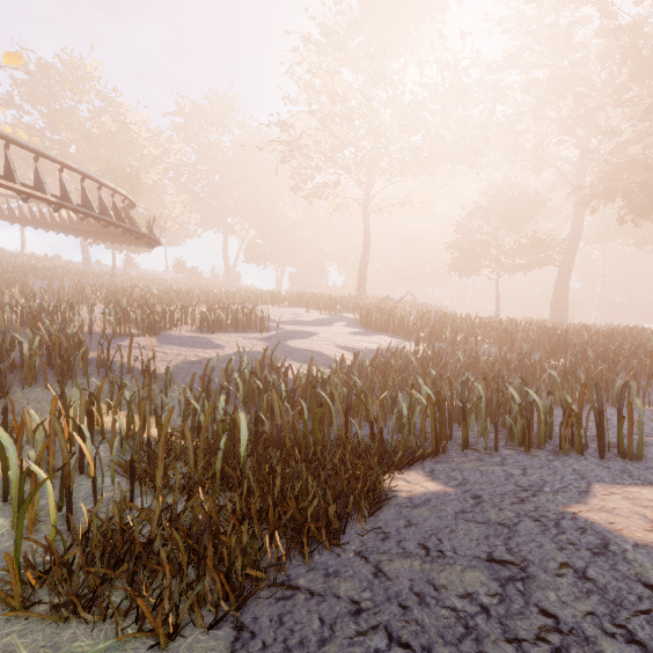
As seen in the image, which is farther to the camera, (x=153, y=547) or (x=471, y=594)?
(x=153, y=547)

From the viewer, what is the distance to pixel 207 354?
469 inches

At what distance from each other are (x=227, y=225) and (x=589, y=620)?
2758 inches

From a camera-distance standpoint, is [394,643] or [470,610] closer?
[394,643]

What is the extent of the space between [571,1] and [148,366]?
35.1 meters

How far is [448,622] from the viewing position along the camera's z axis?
238 centimetres

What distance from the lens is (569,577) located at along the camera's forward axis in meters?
2.88

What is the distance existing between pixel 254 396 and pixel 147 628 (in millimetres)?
6855

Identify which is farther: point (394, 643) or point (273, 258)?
point (273, 258)

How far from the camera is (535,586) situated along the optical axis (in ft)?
9.04

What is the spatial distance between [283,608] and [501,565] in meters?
1.83

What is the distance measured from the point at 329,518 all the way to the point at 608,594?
2174 mm

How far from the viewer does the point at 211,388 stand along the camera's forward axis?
9.39 m

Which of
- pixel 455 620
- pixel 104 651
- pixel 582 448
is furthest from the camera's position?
pixel 582 448

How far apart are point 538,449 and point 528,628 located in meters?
4.53

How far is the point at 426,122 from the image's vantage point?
95.4 ft

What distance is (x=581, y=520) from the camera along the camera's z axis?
3814 millimetres

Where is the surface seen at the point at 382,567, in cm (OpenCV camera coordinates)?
(45, 198, 296)

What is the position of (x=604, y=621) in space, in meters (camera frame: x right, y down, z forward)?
(1.84, 1.96, 2.42)

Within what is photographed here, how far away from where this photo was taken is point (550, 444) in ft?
21.9

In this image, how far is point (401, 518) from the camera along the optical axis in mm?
3820

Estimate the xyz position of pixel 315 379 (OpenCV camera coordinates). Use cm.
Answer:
(-27, 123, 840)

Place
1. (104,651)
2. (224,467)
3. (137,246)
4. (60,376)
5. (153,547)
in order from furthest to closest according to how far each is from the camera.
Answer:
(137,246) > (60,376) > (224,467) > (153,547) > (104,651)
